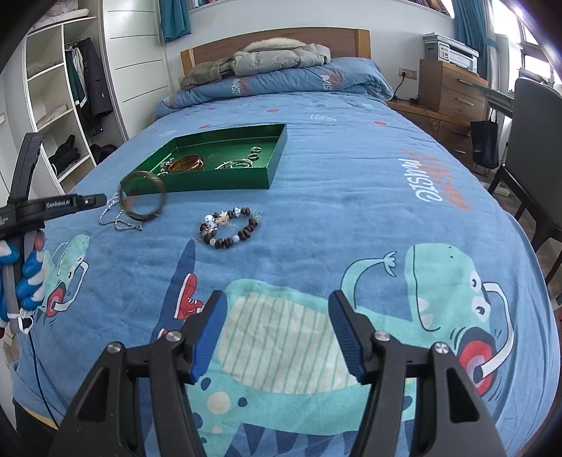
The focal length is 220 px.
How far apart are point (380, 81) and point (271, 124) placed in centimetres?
105.7

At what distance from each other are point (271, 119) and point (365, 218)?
51.6 centimetres

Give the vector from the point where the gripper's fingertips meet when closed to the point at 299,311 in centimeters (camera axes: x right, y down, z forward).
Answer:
(1.7, 2.6, 4.2)

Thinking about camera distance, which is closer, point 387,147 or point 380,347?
point 380,347

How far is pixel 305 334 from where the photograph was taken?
0.158 meters

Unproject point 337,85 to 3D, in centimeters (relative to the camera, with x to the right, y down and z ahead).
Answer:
(34.8, -89.0, 100.8)

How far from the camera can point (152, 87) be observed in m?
1.309

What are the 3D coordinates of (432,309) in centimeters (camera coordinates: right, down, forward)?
(13.9, 6.5, 14.9)

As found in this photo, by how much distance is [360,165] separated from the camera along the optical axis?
1.096 ft

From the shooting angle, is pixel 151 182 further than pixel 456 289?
Yes

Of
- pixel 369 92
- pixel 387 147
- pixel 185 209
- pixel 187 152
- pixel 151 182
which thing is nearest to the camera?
pixel 185 209

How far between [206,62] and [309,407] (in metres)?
1.772

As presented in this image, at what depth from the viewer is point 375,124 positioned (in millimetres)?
531

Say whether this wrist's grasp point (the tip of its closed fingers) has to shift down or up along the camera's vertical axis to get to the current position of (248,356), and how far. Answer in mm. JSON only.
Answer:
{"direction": "down", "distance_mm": 58}

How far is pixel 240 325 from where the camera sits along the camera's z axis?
0.556 ft

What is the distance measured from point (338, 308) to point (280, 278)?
108 millimetres

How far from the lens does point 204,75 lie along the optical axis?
1048 millimetres

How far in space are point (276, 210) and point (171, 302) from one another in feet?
0.531

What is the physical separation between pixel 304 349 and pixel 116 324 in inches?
7.76

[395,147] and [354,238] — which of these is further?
[395,147]

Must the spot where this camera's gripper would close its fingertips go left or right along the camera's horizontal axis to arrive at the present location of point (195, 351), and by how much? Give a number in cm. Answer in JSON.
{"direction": "left", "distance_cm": 3.0}

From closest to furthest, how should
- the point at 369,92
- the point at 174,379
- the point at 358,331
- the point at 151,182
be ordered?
the point at 174,379
the point at 358,331
the point at 151,182
the point at 369,92

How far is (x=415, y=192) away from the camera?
26.6 cm

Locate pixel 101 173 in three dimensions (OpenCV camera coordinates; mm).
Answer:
(-615, -218, 540)

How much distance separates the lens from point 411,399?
0.328 ft

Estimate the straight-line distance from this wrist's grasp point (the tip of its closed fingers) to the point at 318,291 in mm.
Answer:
64

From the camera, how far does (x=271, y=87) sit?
1.060m
